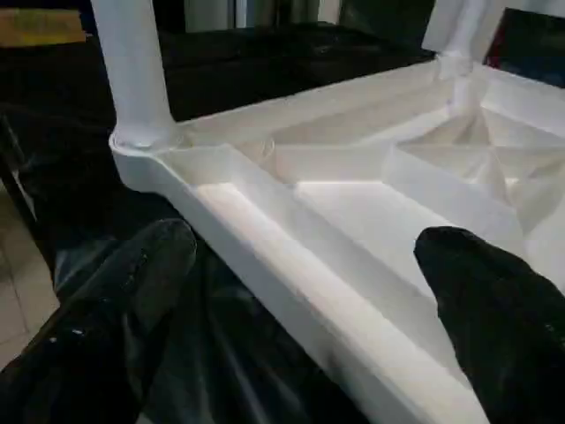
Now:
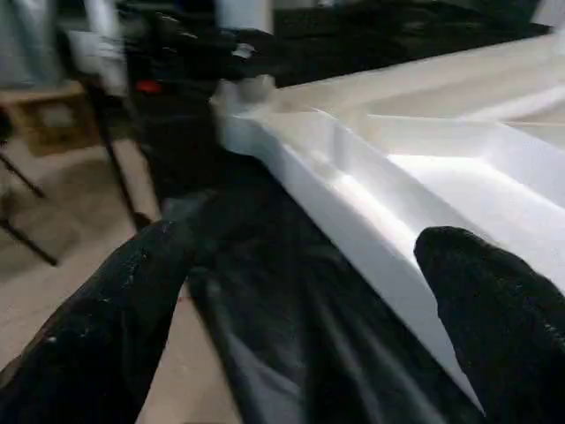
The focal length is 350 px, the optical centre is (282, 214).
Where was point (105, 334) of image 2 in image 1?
on the gripper
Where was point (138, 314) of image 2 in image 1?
on the gripper
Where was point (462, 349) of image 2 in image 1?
on the gripper
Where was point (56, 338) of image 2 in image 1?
on the gripper
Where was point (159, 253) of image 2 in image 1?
on the gripper
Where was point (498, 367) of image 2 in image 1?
on the gripper
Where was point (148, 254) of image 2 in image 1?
on the gripper
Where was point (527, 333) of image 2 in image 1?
on the gripper
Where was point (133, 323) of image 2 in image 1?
on the gripper
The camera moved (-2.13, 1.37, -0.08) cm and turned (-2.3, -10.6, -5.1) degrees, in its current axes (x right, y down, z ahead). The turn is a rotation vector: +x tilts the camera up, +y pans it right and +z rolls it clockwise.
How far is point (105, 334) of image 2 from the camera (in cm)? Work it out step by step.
Match in image 1: it moves with the camera, so can't triangulate
Depth ≈ 6.2 cm
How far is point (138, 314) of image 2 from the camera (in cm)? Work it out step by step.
Match in image 1: it moves with the camera, so can't triangulate
Depth ≈ 7.2 cm
